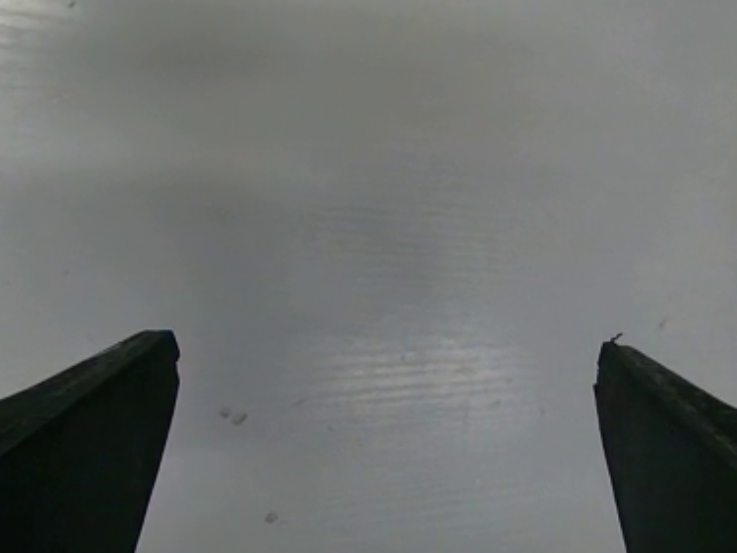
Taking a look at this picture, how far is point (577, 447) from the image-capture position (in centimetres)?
29.6

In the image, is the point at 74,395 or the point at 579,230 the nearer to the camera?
the point at 74,395

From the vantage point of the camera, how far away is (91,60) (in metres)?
0.208

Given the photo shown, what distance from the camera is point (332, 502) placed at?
26.7cm

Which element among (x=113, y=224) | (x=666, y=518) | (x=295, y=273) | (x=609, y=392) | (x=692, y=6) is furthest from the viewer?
(x=692, y=6)

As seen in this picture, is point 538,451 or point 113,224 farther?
point 538,451

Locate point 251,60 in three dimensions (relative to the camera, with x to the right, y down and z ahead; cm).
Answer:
(-3.3, -6.1, 22.0)

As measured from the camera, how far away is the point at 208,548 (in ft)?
0.841

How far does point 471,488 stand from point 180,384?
0.115 m

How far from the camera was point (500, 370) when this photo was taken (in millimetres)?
275

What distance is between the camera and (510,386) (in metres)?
0.278

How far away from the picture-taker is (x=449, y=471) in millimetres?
279

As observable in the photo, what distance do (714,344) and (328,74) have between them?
0.190 metres

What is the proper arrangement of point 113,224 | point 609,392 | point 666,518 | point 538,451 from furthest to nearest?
point 538,451
point 113,224
point 609,392
point 666,518

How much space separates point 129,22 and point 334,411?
13.3cm

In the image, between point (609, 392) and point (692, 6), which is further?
point (692, 6)

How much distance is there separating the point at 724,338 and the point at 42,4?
0.268m

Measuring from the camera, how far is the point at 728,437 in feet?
0.302

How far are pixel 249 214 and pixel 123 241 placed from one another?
36 millimetres

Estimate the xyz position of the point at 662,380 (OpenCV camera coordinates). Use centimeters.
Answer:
(4.5, 1.6, 11.6)

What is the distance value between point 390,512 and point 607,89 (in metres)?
0.166

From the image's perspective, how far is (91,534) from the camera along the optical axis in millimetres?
116

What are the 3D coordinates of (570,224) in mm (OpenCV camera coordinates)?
(71, -18, 268)
